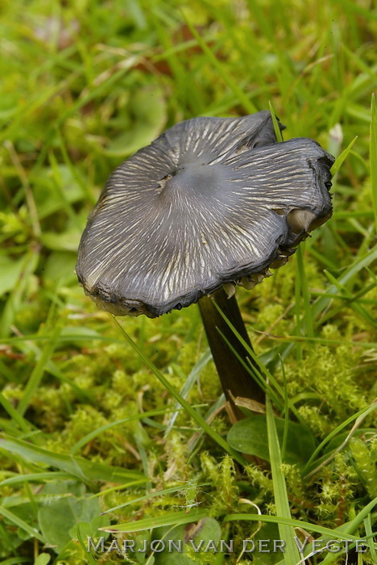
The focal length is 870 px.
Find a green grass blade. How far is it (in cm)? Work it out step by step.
Pixel: (280, 488)
Opposite edges: (267, 398), (292, 564)
Span in pixels = sqrt((292 - 267)^2 + (564 - 398)^2) = 168 px
Physical span ≈ 3.3 cm
Depth = focal length * physical span / span in pixels = 870 * 3.3 / 168 = 17.1 cm
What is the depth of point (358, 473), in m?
0.172
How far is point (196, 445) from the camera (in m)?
0.194
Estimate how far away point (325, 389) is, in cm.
19.1
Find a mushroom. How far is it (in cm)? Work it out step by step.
Pixel: (205, 225)
Opposite edges: (113, 312), (306, 138)
Span in pixels = sqrt((306 - 113)^2 + (312 - 138)^2) = 260 px
Physical span ≈ 4.9 cm
Depth = focal length * physical span / span in pixels = 870 * 4.9 / 260 = 16.4 cm
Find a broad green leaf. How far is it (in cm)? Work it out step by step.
Pixel: (258, 440)
Opposite edges: (228, 433), (315, 445)
Span in pixels = sqrt((315 - 228)^2 + (445 - 433)^2) = 88 px
Physical span ≈ 1.8 cm
Depth = focal length * physical span / span in pixels = 870 * 1.8 / 88 = 17.8 cm
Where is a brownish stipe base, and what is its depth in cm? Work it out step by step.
Pixel: (224, 353)
Opposite edges: (214, 293), (243, 416)
Span in pixels = sqrt((243 - 214)^2 + (416 - 293)^2) = 126 px
Physical span ≈ 2.6 cm
Depth = focal length * physical span / span in pixels = 870 * 2.6 / 126 = 18.0 cm
